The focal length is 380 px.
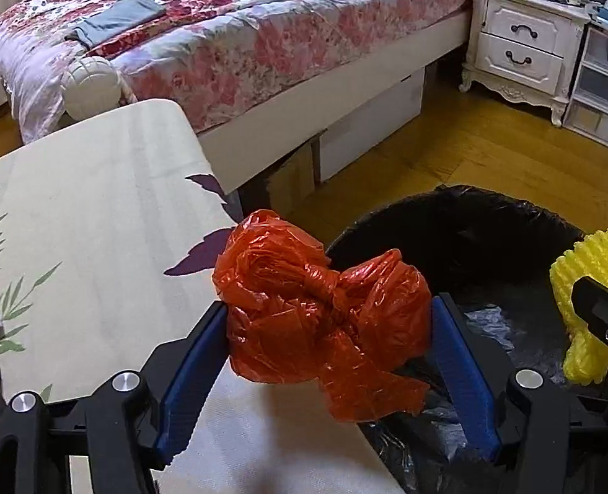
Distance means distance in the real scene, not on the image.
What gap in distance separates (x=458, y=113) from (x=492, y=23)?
1.486 ft

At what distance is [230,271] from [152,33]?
60.6 centimetres

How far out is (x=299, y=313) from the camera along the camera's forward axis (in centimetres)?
10.4

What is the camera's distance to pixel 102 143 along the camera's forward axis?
0.274 meters

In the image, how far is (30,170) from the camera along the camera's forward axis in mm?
257

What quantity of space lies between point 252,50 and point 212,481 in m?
0.714

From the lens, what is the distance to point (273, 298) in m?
0.107

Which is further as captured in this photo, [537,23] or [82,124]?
[537,23]

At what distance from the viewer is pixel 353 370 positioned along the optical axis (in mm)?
106

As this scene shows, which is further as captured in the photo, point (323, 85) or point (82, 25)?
point (323, 85)

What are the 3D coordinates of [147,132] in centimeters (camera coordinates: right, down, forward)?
(-12.8, -9.0, 28.0)

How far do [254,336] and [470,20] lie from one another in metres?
1.834

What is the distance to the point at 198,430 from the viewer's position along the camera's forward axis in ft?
0.430

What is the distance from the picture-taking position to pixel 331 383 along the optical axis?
0.109 metres

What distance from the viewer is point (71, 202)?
0.735 ft

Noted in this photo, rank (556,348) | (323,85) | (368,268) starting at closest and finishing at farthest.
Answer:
(368,268) < (556,348) < (323,85)

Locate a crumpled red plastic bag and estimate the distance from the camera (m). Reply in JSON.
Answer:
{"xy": [319, 321], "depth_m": 0.105}

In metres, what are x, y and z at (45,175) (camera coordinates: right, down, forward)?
(-0.208, -0.051, 0.249)
